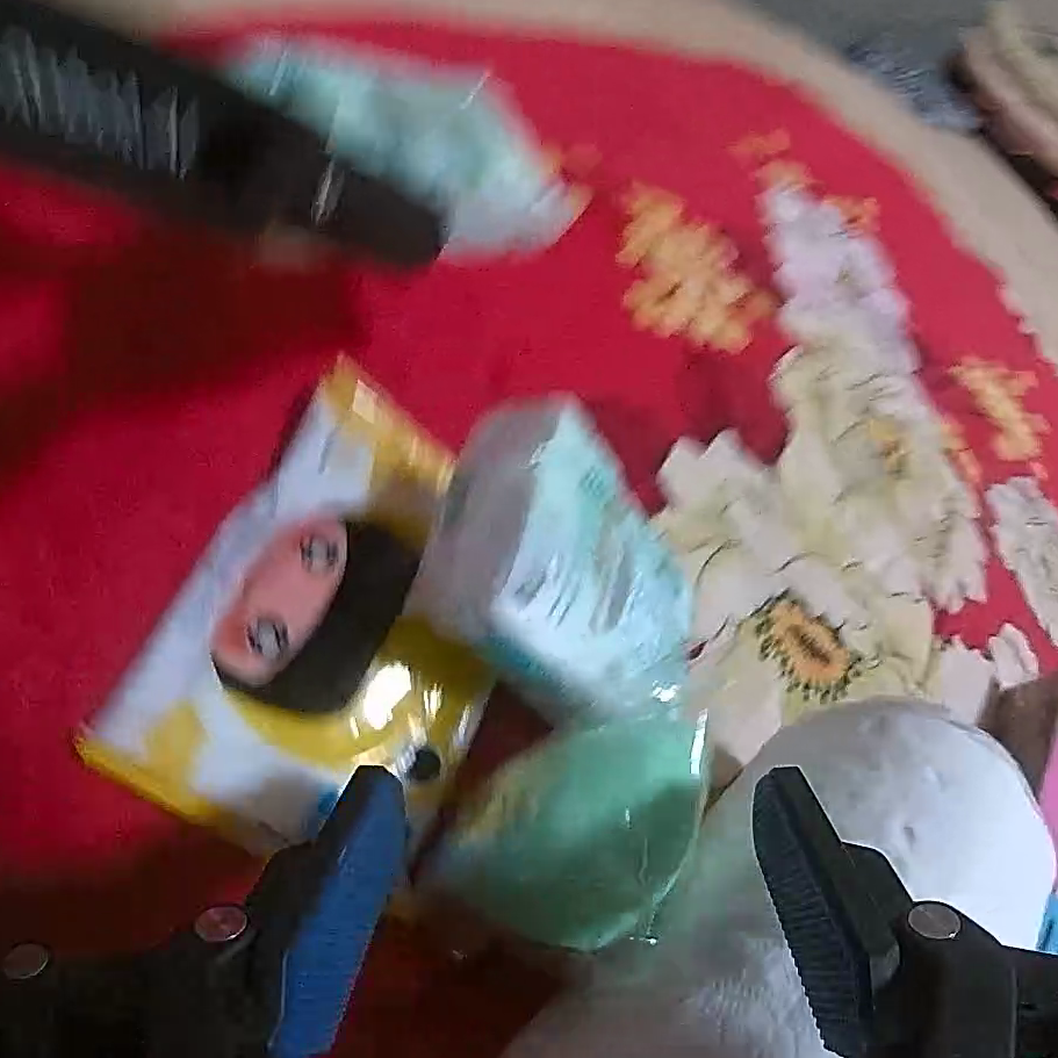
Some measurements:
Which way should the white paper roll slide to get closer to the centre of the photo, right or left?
Left.
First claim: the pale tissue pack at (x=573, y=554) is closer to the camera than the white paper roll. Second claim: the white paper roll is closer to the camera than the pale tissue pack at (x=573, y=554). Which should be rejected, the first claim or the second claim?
The first claim.
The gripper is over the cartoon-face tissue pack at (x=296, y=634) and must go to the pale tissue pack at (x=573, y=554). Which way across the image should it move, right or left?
Right.
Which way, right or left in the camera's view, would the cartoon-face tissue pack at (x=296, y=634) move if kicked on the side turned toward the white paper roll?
Left.
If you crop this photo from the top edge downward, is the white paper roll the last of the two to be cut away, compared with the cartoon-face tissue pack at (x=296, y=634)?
Yes.
